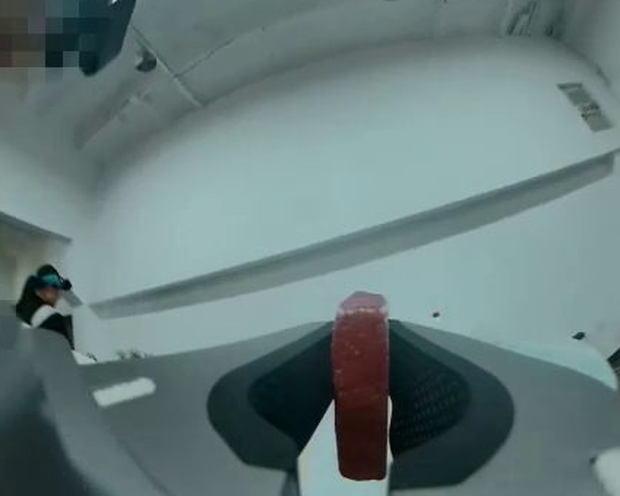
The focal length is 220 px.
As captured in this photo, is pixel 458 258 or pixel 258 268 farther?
pixel 258 268

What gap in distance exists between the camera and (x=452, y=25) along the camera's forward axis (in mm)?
1040

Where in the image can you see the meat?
[360, 384]

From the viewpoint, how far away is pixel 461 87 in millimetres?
1048

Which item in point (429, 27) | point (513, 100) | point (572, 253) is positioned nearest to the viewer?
point (572, 253)

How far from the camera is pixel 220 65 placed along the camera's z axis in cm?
153.1

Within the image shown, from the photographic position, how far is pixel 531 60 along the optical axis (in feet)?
2.685

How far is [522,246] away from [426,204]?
0.662 metres

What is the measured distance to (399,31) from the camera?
1.207m

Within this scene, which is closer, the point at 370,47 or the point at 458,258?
the point at 458,258

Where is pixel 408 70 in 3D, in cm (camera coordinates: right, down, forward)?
(67.7, -132.9, 122.1)

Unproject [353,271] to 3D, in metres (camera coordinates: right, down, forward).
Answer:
(0.251, 0.143, 1.304)

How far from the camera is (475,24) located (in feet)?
3.145

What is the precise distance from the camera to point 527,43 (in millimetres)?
829

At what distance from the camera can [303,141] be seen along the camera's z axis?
1425 mm

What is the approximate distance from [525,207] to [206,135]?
2.527 meters

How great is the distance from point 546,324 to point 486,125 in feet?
4.189

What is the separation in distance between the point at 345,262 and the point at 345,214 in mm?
302
